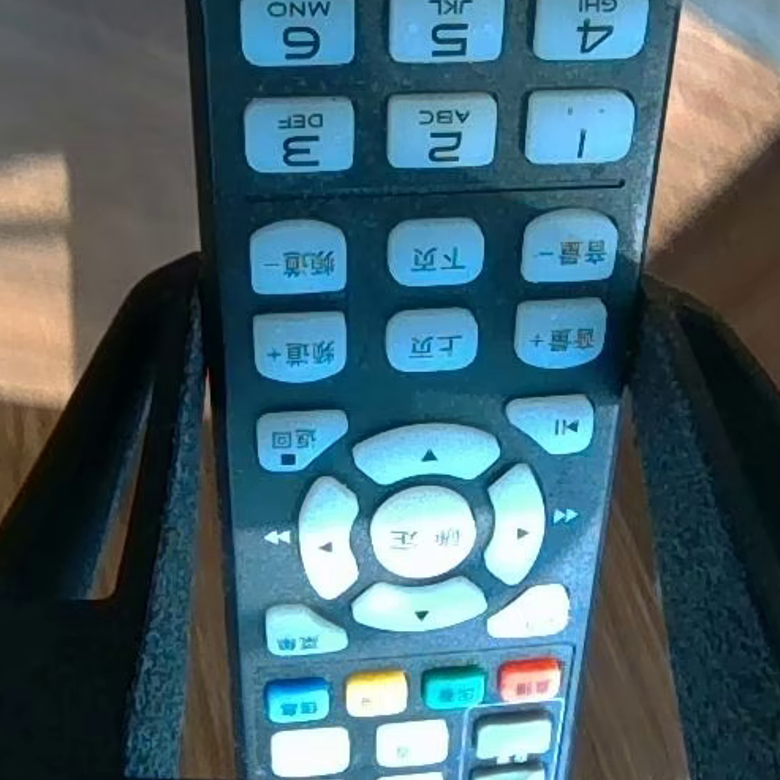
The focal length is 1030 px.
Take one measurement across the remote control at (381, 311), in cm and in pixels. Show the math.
True span ≈ 5.0 cm
Endpoints: (207, 321), (637, 298)
Span in pixels = √((637 − 207)² + (321 − 298)²) = 431 px
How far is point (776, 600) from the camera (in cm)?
8.2
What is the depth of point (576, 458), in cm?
12.7
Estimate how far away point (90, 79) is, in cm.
16.7
